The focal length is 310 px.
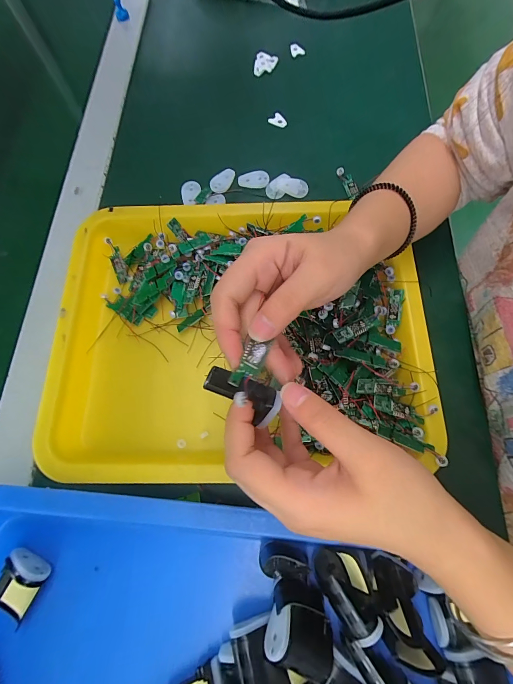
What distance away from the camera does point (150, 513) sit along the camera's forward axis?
0.733ft

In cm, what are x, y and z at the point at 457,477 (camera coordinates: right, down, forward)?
(17.3, 11.6, 26.4)

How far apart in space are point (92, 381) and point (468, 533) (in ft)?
0.951

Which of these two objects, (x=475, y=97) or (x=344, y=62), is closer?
(x=475, y=97)

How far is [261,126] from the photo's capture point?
1.313ft

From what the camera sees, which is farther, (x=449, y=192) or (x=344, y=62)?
(x=344, y=62)

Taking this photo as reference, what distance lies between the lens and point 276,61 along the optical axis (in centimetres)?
43.1

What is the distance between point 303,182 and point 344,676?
0.430 meters

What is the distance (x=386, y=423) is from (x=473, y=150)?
0.737 feet

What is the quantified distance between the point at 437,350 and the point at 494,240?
0.344 feet

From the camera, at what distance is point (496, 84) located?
215mm

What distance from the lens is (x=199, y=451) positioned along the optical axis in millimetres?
266

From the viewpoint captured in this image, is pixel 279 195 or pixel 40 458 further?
pixel 279 195

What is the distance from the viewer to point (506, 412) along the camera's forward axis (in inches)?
9.52

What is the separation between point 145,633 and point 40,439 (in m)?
0.174

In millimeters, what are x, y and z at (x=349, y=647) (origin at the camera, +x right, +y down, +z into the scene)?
(62, 202, 204)

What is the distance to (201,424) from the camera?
27.6cm

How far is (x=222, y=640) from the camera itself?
0.230m

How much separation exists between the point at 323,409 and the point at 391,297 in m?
0.179

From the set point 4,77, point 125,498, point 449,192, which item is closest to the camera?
point 125,498

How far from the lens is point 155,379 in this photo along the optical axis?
0.962 ft

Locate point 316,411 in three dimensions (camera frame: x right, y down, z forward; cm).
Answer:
(3.0, 3.4, 15.2)

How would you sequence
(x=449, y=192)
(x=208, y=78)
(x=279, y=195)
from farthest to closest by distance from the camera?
(x=208, y=78), (x=279, y=195), (x=449, y=192)
